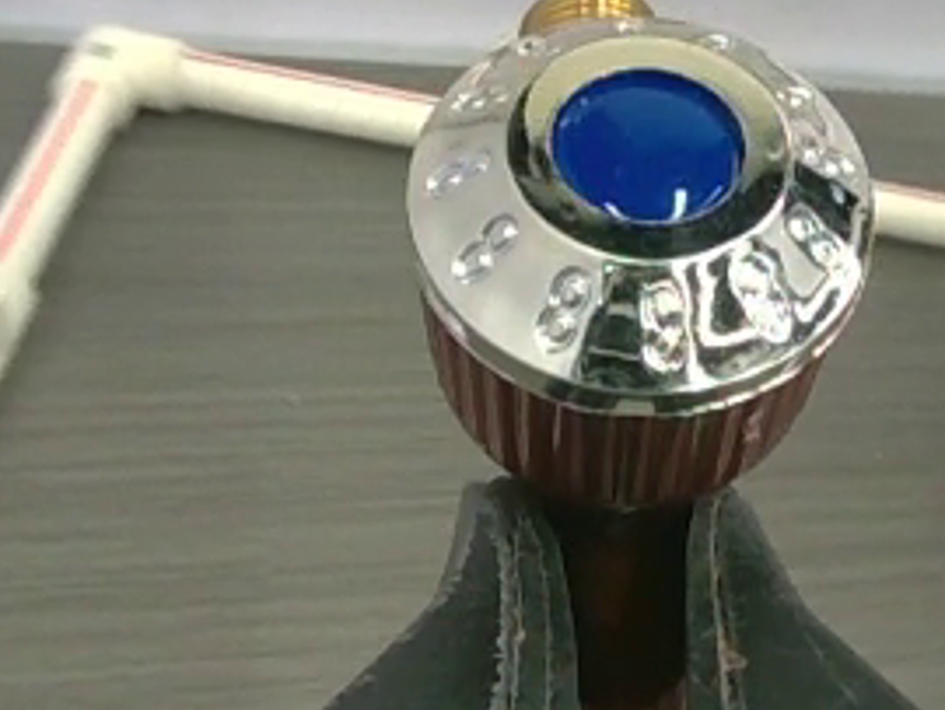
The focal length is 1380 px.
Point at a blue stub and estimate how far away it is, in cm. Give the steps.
Position in the image: (645, 145)
Edges: (551, 146), (743, 146)
Apparent size = 743 - 551 = 192 px
Actual size ≈ 1.5 cm
Depth = focal length * actual size / apparent size = 1380 * 1.5 / 192 = 10.8 cm
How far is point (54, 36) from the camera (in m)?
0.670
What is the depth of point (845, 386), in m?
0.604
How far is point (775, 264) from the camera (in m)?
0.106
